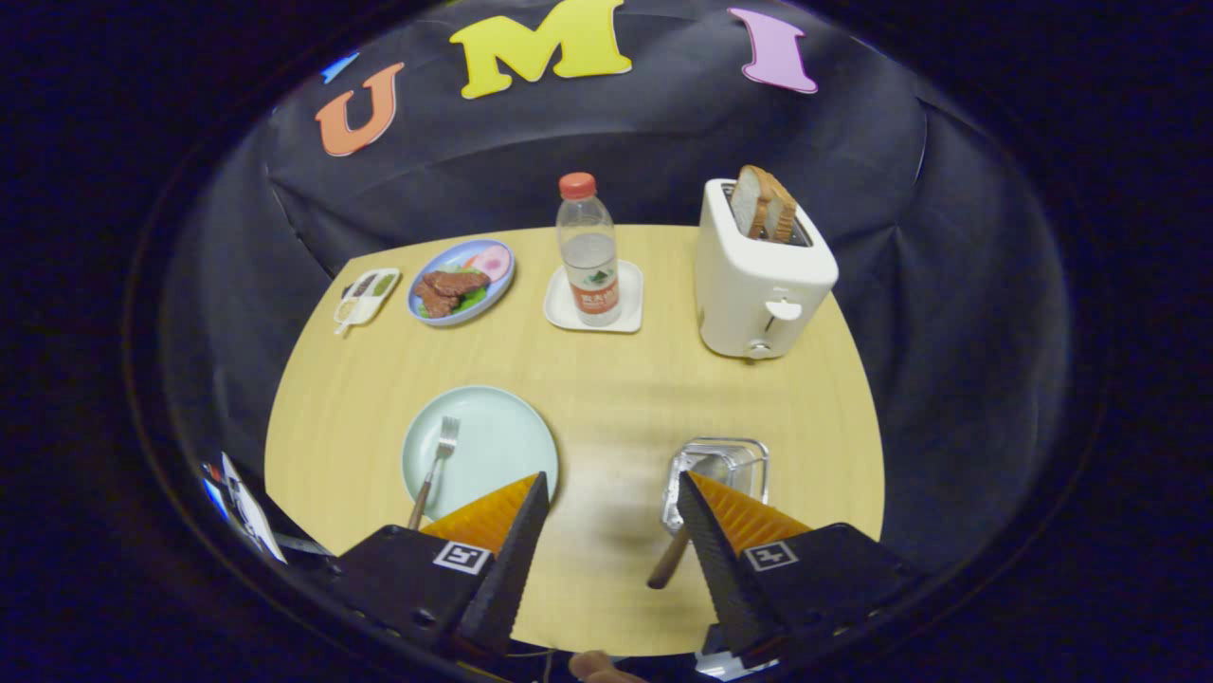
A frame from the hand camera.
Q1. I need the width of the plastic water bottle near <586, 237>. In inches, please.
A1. 2.2 inches

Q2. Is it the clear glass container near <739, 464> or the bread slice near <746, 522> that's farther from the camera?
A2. The clear glass container

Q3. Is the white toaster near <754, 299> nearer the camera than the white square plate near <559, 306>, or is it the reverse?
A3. The white toaster

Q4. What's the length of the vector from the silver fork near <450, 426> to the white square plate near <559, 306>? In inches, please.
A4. 9.8 inches

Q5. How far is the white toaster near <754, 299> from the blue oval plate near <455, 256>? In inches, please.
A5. 21.1 inches

